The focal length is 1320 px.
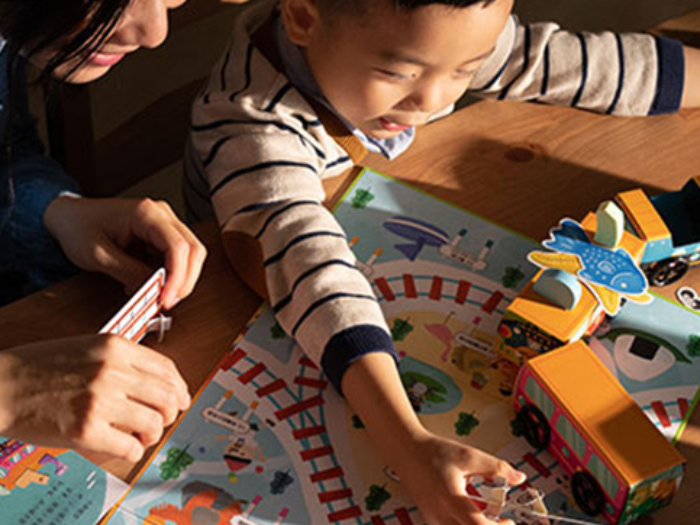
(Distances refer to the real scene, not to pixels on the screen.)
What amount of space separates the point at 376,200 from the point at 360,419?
265mm

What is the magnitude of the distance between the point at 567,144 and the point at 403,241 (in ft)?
0.77

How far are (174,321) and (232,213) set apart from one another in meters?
0.13

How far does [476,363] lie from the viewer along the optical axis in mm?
1172

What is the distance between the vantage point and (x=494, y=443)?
1112 mm

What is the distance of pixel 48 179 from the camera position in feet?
4.32

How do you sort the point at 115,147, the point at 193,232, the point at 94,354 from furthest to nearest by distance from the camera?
the point at 115,147, the point at 193,232, the point at 94,354

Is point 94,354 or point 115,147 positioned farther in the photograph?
point 115,147

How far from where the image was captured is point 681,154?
4.58 feet

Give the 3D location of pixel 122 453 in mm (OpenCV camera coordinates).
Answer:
(-173, 145, 992)

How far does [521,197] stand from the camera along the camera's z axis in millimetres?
1326

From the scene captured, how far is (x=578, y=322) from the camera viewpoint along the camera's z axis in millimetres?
1155

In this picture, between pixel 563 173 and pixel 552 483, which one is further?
pixel 563 173

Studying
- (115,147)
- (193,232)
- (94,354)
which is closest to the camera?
(94,354)

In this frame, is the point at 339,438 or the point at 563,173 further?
the point at 563,173

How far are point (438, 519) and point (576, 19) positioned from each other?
6.00 feet

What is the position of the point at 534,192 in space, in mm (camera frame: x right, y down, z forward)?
(182, -69, 1334)

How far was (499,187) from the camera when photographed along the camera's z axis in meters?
1.33

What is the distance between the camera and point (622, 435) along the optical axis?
105cm

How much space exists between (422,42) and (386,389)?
0.32 m

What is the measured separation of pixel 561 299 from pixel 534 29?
385 mm

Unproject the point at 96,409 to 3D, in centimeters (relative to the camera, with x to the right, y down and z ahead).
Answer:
(-19, 11, 97)

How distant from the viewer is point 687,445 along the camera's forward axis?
113 centimetres
